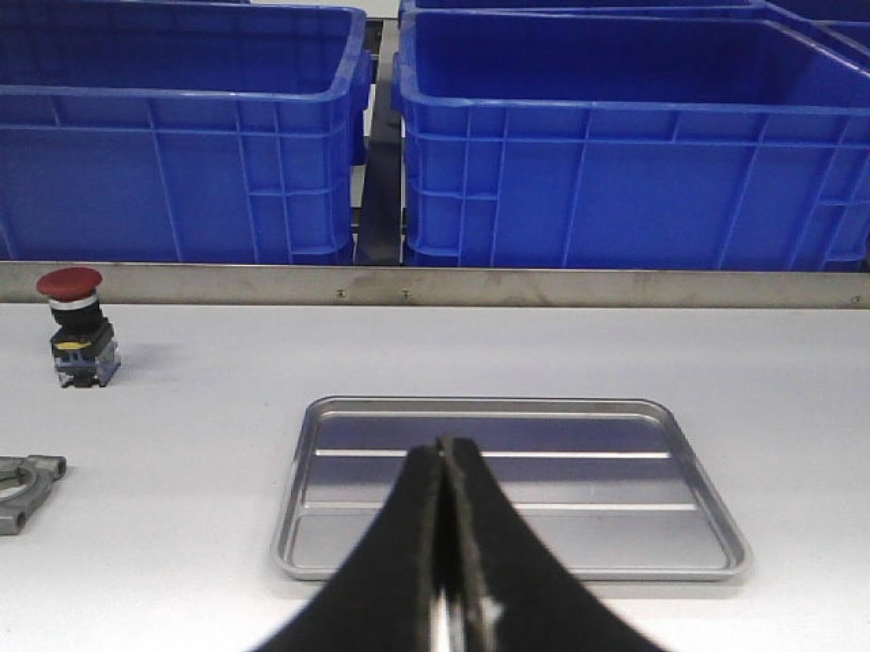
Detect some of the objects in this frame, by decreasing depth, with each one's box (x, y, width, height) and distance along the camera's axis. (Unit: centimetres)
1. blue plastic bin: [398, 12, 472, 258], 51.8 cm
2. blue plastic bin: [0, 0, 371, 264], 51.0 cm
3. silver metal tray: [275, 397, 474, 183], 38.1 cm
4. gray metal wrench: [0, 455, 67, 80], 36.7 cm

